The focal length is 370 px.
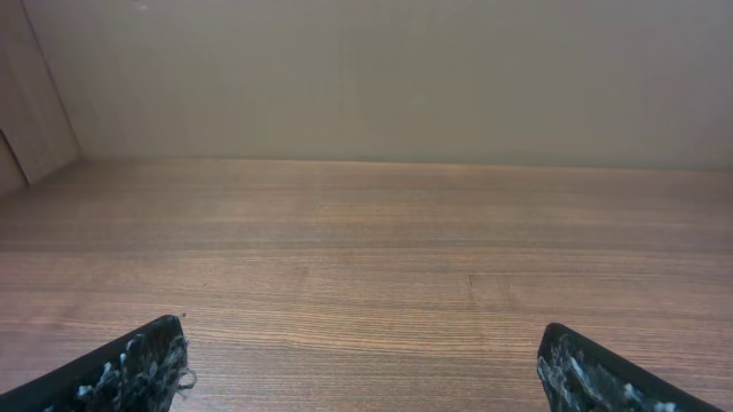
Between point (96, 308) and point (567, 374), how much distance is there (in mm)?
394

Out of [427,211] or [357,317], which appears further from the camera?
[427,211]

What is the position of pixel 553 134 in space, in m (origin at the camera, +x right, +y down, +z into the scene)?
(0.304, -0.118, 0.600)

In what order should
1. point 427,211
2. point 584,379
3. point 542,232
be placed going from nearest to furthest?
1. point 584,379
2. point 542,232
3. point 427,211

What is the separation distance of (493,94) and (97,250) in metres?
0.57

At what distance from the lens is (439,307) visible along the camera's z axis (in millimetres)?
339

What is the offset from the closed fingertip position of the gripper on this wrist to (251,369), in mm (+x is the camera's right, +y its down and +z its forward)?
(-88, 91, 189)

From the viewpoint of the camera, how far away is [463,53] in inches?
21.60

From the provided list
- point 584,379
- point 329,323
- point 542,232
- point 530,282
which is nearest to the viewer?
point 584,379

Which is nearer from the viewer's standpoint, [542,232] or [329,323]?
[329,323]

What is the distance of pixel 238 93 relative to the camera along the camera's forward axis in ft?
1.96

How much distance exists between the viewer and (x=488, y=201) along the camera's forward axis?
506 millimetres

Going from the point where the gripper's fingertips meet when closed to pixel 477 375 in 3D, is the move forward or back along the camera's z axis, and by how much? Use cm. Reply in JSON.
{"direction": "forward", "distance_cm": 18.2}

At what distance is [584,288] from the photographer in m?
0.36

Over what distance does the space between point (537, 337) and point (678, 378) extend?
9.8 cm

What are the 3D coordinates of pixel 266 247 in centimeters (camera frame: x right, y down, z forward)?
(-11.4, 4.6, 41.9)

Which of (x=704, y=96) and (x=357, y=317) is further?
(x=704, y=96)

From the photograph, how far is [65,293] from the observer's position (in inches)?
14.05

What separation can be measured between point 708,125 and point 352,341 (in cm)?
65.7

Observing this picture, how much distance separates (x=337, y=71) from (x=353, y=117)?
0.08 meters

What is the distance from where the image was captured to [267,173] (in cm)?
59.0

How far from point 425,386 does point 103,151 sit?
0.69 m

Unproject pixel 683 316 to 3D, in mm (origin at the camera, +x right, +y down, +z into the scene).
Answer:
(282, 97, 327)

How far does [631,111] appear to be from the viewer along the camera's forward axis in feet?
1.88

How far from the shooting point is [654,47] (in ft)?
1.73

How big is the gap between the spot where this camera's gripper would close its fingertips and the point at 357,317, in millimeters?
242

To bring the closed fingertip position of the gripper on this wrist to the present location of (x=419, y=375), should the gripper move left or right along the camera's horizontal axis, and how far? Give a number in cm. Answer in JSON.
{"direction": "right", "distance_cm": 4.1}
